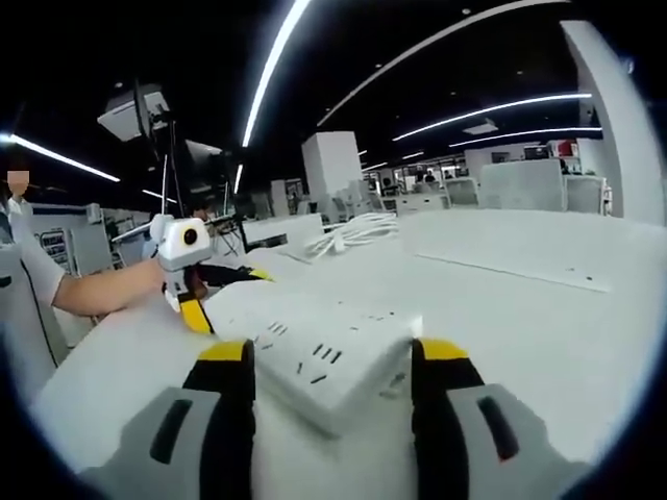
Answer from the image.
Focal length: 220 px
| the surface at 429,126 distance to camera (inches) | 153.2 |
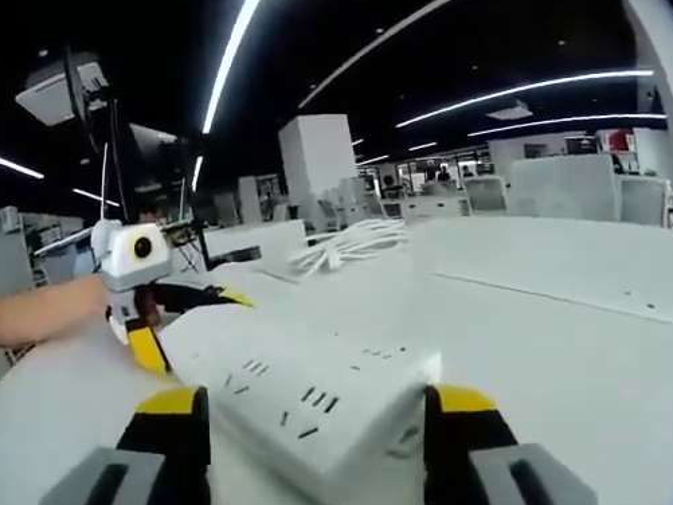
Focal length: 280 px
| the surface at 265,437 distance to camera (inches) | 3.6 |
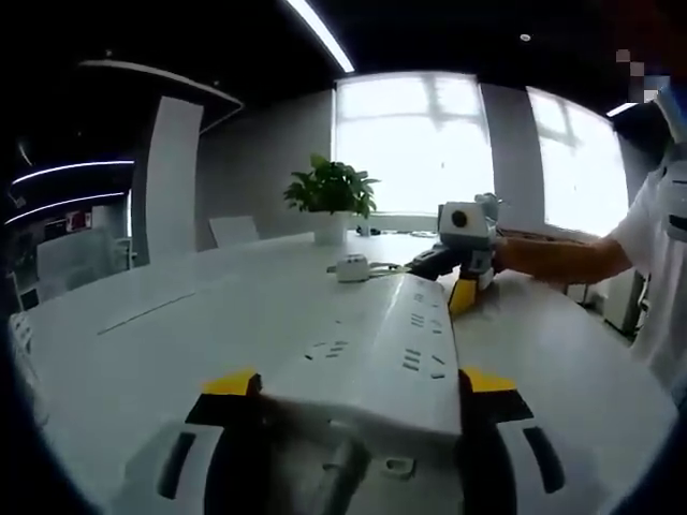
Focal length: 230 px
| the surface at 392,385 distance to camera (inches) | 3.3 |
